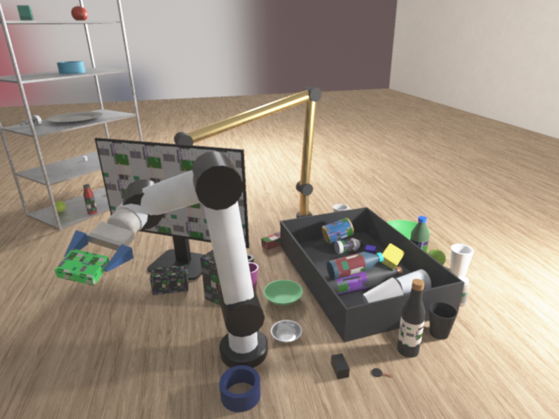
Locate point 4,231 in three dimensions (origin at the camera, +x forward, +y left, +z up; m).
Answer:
(1.854, 1.276, -0.102)

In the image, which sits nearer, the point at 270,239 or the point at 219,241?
the point at 219,241

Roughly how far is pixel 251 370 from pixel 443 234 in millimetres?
1125

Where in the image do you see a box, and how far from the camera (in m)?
(82, 267), 0.876 m

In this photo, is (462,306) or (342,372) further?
(462,306)

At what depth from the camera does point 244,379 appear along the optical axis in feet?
3.386

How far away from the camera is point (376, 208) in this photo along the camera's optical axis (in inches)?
79.41

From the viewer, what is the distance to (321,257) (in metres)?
1.592

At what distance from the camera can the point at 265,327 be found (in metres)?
1.230

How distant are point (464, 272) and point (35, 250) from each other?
1714 millimetres

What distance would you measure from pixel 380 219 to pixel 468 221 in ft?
1.703

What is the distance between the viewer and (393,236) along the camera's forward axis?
5.134ft

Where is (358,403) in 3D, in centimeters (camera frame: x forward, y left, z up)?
(97.4, -19.3, -47.4)

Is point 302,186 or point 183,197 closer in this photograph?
point 183,197

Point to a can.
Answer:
(337,230)

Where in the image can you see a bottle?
[412, 322]

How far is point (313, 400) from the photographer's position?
38.78 inches

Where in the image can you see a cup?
(460,259)

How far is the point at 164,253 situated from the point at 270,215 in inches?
22.20

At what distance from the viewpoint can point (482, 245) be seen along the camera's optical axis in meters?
1.661

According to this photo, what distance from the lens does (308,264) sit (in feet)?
4.490
